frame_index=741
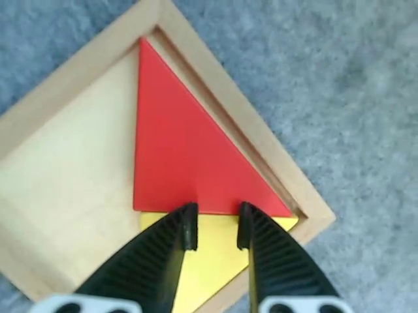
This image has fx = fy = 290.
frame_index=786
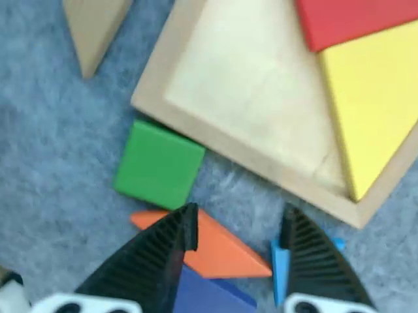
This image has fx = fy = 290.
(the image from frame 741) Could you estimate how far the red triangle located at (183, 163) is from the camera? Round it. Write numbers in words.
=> Five inches.
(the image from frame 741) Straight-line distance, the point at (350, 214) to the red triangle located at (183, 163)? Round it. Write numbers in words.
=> Three inches.
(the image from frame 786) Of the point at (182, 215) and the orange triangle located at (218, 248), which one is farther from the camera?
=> The orange triangle located at (218, 248).
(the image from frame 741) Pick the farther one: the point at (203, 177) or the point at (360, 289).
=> The point at (360, 289).
